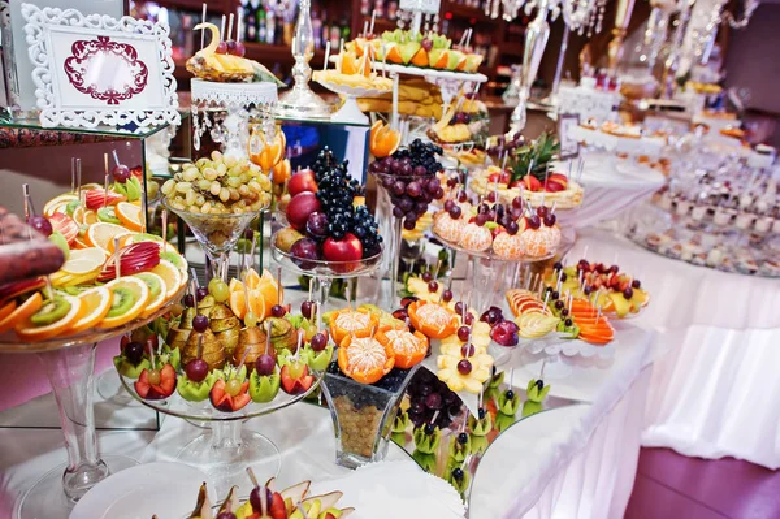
Could you tell me whether the purple grape bunch seen at <411, 180> would fit into a gap 26 centimetres wide?
=> yes
Check the length of the fruit platter seen at <226, 354>.
=> 25.6 centimetres
Before I do anything, I need to know how wide the fruit bowl with grapes seen at <326, 224> is.
=> 19.1 centimetres
The glass vase width?
=> 11.2 centimetres
hey which is further back, the purple grape bunch seen at <411, 180> or the green grape bunch seen at <219, 186>
=> the purple grape bunch
